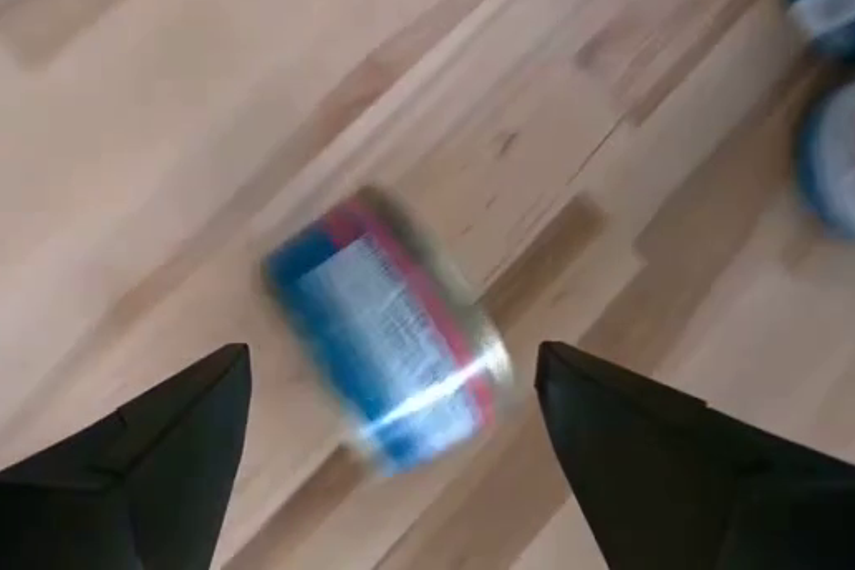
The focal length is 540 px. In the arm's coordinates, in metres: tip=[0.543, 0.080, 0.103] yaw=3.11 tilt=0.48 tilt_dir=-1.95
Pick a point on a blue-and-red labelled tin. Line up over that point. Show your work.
Blue-and-red labelled tin: at (834, 131)
Going straight down, the gripper lands at: (359, 350)
Error right in the picture ≈ 0.213 m
Error up in the picture ≈ 0.090 m
Picture right, in the arm's axes = (cos(yaw), sin(yaw)) = (cos(3.11), sin(3.11)) = (-1.000, 0.032)
Picture up, in the arm's axes = (-sin(yaw), cos(yaw)) = (-0.032, -1.000)
Move = error right · picture right + error up · picture up = 0.213 · (-1.000, 0.032) + 0.090 · (-0.032, -1.000) = (-0.216, -0.083) m
Target = tip + move = (0.543, 0.080) + (-0.216, -0.083) = (0.327, -0.003) m
Distance to move = √((-0.216)² + (-0.083)²) = 0.231 m
Lined up to begin with (within 0.02 m)? 0.231 ≥ 0.02, so no
